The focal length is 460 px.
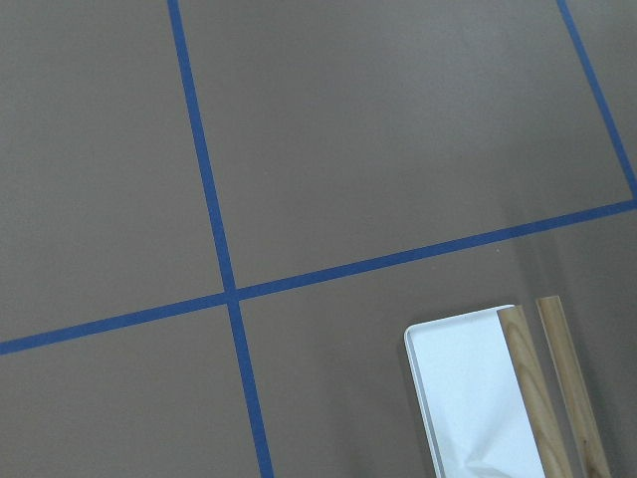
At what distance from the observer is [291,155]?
0.429 metres

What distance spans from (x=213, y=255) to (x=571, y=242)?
33.1 centimetres

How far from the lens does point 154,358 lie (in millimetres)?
380

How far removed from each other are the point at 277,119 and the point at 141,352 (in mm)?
237

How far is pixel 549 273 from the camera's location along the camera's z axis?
1.398 ft

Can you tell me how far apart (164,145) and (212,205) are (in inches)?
2.82

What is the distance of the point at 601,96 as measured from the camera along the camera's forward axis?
473 mm

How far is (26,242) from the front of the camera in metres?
0.391

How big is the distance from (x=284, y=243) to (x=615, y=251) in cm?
31.3

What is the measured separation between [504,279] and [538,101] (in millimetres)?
189

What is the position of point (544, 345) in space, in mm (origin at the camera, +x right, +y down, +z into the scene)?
(200, 92, 410)

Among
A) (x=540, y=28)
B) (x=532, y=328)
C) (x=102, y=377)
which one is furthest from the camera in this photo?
(x=540, y=28)

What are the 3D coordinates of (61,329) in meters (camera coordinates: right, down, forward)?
(-0.211, 0.071, 0.378)

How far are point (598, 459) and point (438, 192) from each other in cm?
24.2

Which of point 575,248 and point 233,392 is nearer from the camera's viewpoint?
point 233,392

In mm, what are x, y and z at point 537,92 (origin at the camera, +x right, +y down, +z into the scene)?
(221, -151, 467)

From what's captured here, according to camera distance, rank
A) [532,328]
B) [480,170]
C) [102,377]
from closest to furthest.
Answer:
[102,377]
[532,328]
[480,170]

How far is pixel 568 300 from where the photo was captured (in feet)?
1.385

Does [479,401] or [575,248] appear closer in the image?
[479,401]

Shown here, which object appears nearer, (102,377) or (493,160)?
(102,377)

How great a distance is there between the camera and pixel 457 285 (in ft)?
1.364

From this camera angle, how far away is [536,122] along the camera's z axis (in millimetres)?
459

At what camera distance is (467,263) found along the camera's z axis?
42.1 centimetres
